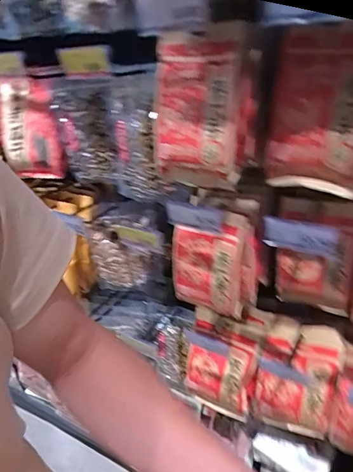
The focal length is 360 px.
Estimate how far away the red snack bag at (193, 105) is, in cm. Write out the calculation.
Edge pixels: (218, 24), (209, 187)
Actual size ≈ 24.2 cm
Size in pixels = √((218 − 209)² + (187 − 24)²) = 163 px
Depth = focal length × actual size / size in pixels = 360 × 24.2 / 163 = 53.4 cm
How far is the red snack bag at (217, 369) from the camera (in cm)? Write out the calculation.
Edge pixels: (197, 308), (244, 417)
Actual size ≈ 28.5 cm
Size in pixels = √((244 − 197)² + (417 − 308)²) = 119 px
Depth = focal length × actual size / size in pixels = 360 × 28.5 / 119 = 86.2 cm
